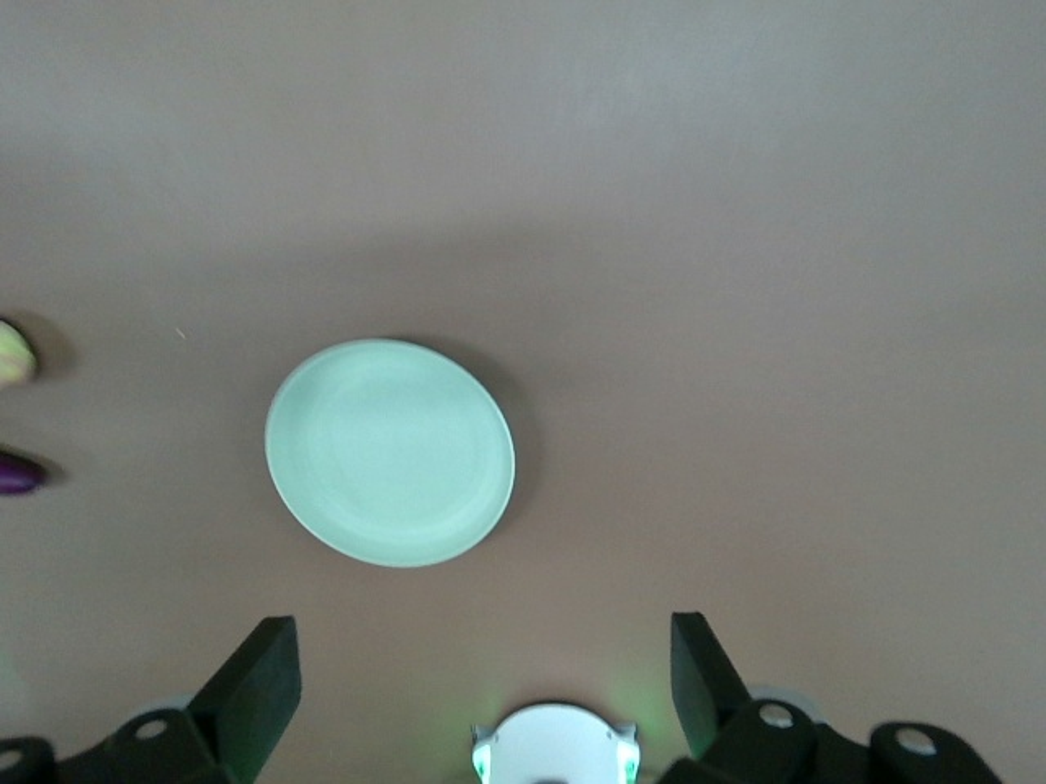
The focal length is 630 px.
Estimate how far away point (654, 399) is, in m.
0.555
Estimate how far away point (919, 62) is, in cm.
45.0
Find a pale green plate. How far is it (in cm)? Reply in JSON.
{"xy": [389, 453], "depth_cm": 57.8}
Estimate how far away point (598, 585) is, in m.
0.631
